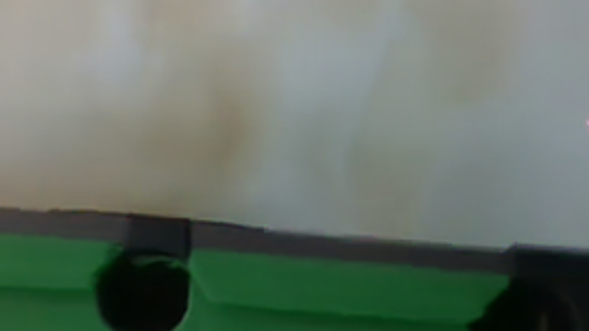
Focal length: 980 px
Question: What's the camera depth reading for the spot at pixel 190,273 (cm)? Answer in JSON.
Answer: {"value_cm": 37.0}

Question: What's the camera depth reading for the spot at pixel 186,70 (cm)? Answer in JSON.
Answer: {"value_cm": 44.2}

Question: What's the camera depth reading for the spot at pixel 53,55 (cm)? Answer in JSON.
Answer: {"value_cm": 44.1}

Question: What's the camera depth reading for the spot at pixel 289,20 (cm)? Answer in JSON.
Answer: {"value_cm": 44.7}

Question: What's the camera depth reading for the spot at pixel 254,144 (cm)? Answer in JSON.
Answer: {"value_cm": 43.9}

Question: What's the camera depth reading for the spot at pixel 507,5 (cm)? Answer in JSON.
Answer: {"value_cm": 45.2}

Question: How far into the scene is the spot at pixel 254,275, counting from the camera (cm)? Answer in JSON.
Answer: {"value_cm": 36.1}

